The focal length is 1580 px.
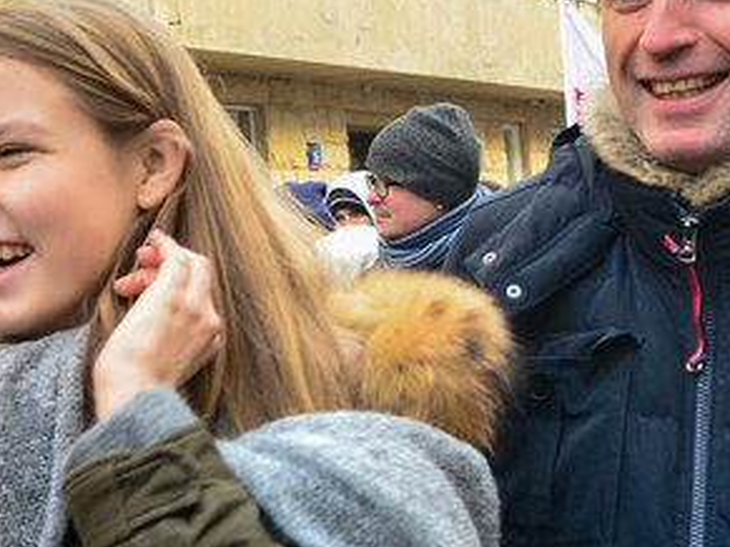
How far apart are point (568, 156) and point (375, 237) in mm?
3741

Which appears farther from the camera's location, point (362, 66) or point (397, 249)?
point (362, 66)

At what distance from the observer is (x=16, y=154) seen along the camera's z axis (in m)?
2.19

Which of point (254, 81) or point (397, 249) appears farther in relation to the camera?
point (254, 81)

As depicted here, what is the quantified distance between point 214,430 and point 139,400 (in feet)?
0.73

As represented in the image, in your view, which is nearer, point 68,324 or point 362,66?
point 68,324

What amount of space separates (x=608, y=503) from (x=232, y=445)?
655 millimetres

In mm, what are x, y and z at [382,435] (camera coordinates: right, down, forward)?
(23, 208, 2036)

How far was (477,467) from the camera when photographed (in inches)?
82.9

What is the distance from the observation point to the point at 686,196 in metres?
2.38

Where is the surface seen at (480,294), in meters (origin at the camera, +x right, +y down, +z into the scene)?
(0.17, 0.03, 2.33)

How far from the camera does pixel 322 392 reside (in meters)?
2.17

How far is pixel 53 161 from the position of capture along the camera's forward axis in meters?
2.19

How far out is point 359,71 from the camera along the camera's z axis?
62.6 feet

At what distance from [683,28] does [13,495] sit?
117cm

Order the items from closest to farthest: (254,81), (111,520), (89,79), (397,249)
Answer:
(111,520)
(89,79)
(397,249)
(254,81)

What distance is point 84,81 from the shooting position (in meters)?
2.22

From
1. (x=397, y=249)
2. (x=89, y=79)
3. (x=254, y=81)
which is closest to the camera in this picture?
(x=89, y=79)

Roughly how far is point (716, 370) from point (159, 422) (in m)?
0.87

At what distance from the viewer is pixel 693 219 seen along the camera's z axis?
2.36 m

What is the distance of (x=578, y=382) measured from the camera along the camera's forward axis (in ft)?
8.00

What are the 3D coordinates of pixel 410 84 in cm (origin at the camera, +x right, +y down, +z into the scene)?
(59, -246, 2044)

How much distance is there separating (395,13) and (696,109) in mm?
17560
